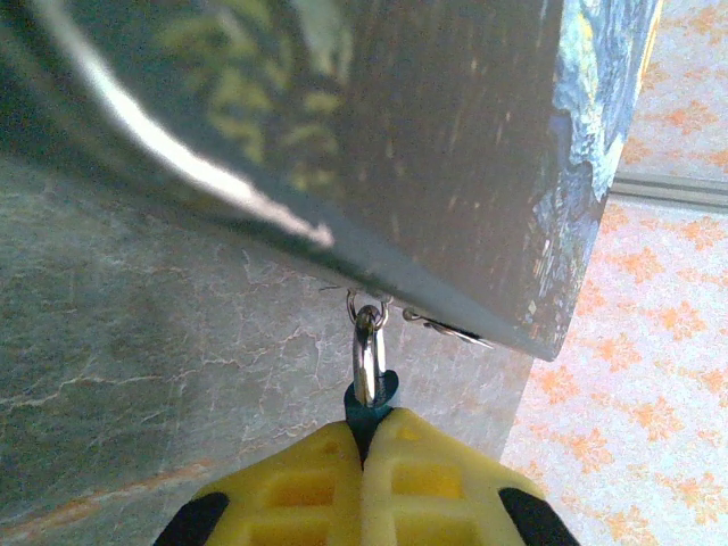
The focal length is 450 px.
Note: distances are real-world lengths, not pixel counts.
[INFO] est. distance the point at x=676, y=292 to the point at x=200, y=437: 71.1 centimeters
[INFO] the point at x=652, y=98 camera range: 56.9 centimeters
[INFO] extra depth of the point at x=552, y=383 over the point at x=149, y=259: 54.7 centimeters
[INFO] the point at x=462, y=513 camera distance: 5.8 centimeters
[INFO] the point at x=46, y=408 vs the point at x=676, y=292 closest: the point at x=46, y=408
